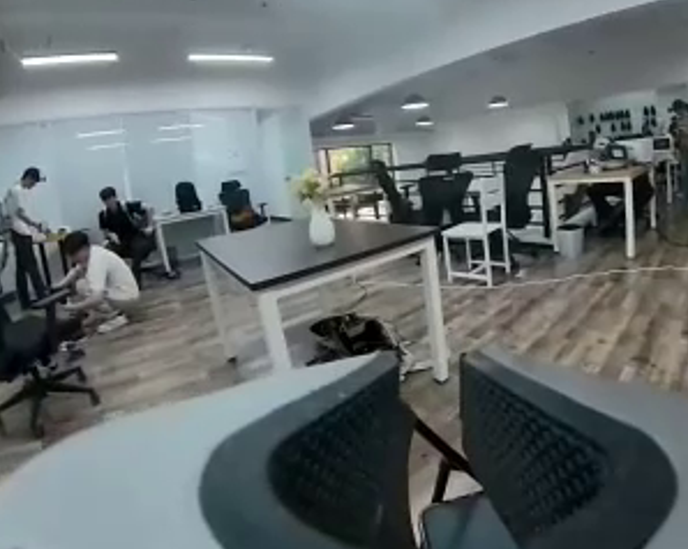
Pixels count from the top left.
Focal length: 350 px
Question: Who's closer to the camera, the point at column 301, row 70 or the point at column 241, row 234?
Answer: point at column 241, row 234

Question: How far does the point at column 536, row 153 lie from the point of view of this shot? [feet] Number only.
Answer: 9.4

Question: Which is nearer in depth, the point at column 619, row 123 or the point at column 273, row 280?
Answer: point at column 273, row 280

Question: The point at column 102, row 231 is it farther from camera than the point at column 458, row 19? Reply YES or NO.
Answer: YES

